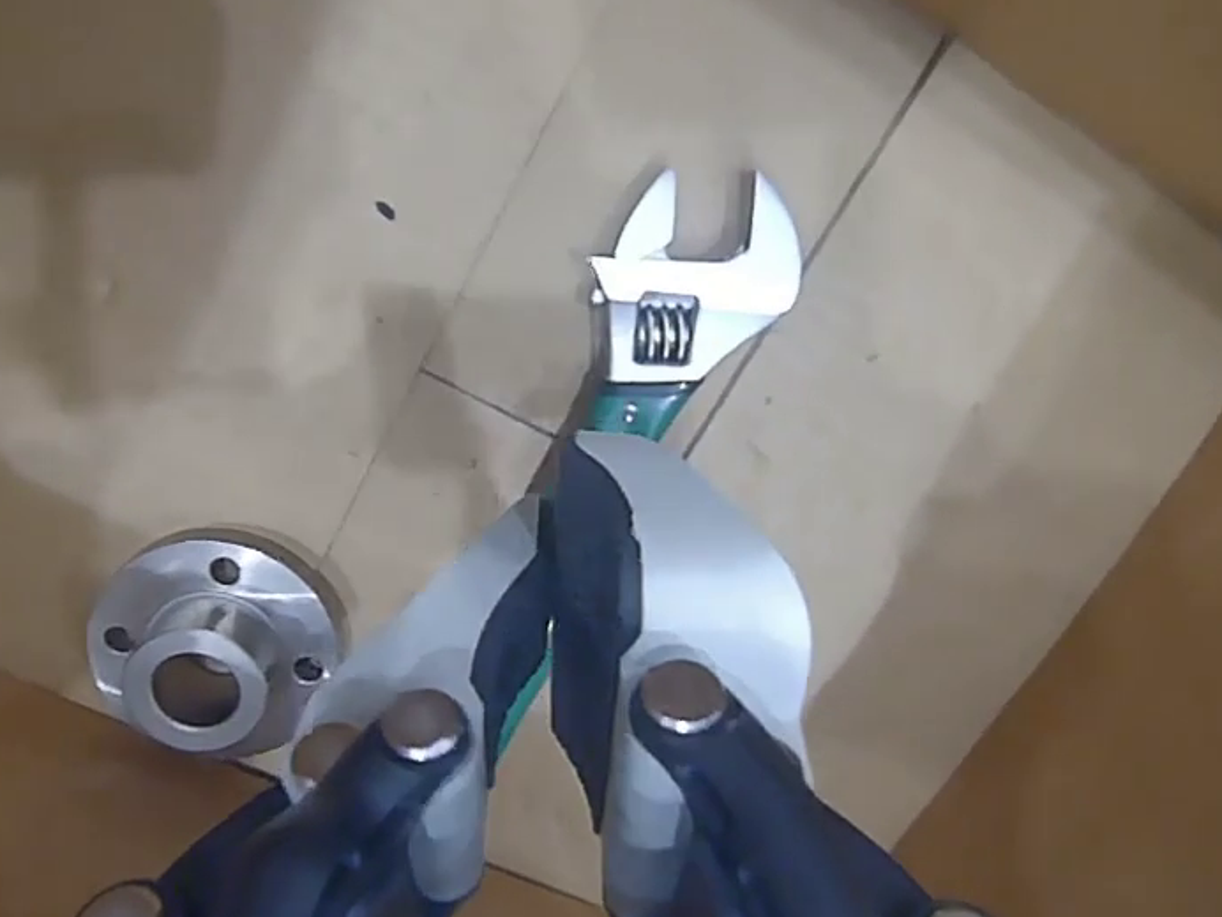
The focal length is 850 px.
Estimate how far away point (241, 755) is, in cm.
20.9
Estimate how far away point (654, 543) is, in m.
0.103
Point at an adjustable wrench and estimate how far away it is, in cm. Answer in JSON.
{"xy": [684, 287], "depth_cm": 18.0}
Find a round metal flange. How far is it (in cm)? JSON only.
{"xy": [209, 642], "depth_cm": 18.8}
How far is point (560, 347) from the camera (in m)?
0.189
